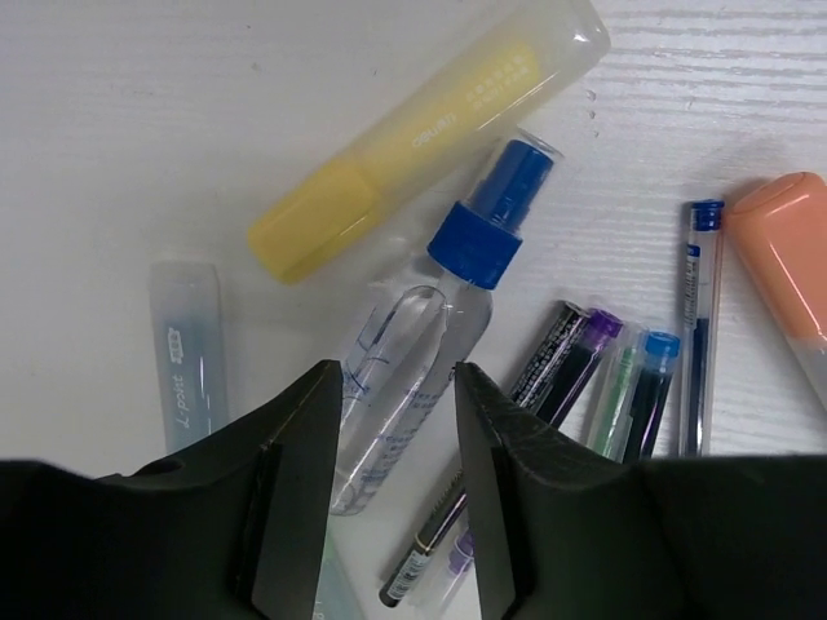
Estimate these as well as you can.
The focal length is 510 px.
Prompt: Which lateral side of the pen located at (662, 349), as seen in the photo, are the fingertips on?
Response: left

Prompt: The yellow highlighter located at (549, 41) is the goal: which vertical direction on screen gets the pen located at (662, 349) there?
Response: up

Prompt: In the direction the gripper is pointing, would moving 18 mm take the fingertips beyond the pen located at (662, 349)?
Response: yes

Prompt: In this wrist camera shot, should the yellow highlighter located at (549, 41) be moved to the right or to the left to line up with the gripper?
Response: left

